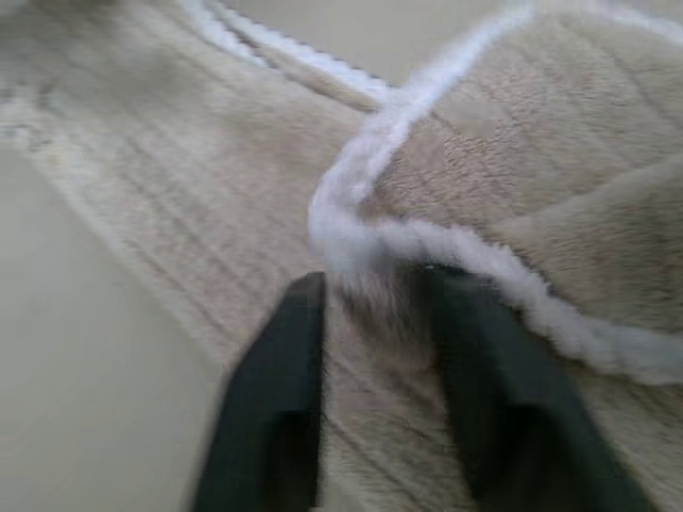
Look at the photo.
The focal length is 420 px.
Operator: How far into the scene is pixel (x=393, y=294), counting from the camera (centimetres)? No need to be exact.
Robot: 9 centimetres
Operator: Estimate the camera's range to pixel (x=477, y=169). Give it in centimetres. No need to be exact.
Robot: 10 centimetres
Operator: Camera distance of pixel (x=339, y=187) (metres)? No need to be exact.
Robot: 0.10 metres
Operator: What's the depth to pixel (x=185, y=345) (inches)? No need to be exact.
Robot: 4 inches
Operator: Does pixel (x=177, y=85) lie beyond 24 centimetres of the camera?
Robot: no
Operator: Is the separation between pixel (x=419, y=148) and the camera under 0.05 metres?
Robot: no
